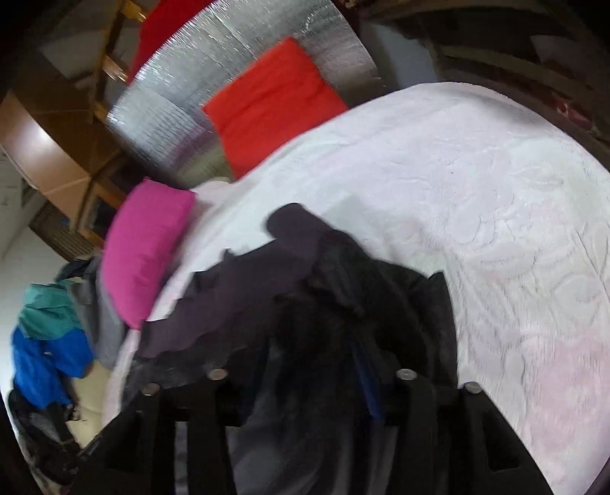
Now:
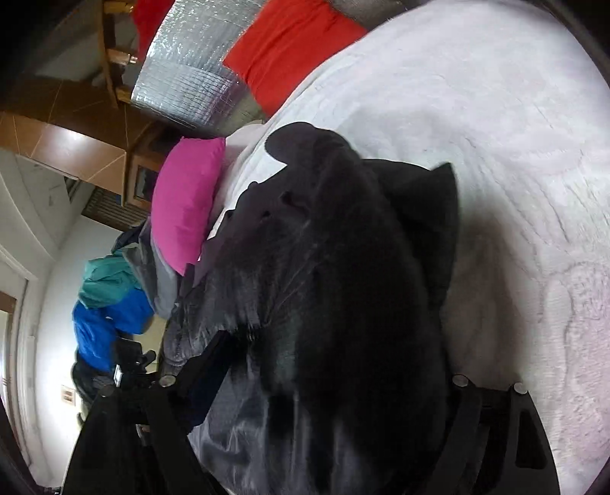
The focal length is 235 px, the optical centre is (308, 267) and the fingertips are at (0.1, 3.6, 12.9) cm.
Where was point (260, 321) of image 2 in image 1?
[285, 382]
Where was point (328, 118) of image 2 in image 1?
[311, 199]
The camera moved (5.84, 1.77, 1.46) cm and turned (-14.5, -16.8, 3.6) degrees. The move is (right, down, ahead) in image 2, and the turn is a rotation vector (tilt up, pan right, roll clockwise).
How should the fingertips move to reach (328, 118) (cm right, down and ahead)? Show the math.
Same point in image 1: (311, 199)
Lens distortion: noticeable, but triangulation still works here
With the camera's turn undone = (311, 199) rotated by (14.5, 16.8, -3.6) degrees = (380, 119)
Parallax in x = 380 − 328 = 52 px
Pixels from centre = 380 − 308 = 72 px
Depth = (focal length × move right − pixels from centre × move ahead) ÷ parallax = (235 × 5.84 − 72 × 1.46) ÷ 52 = (1372.4 − 105.12) ÷ 52 = 1267.28 ÷ 52 = 24.4 cm
Right of the camera ≈ 2.3 cm
Down from the camera ≈ -18.2 cm
Offset = (right, down, depth) − fingertips = (2.3, -18.2, 24.4) − (0.1, 3.6, 12.9) = (2.2, -21.8, 11.5) cm
Between the fingers? no
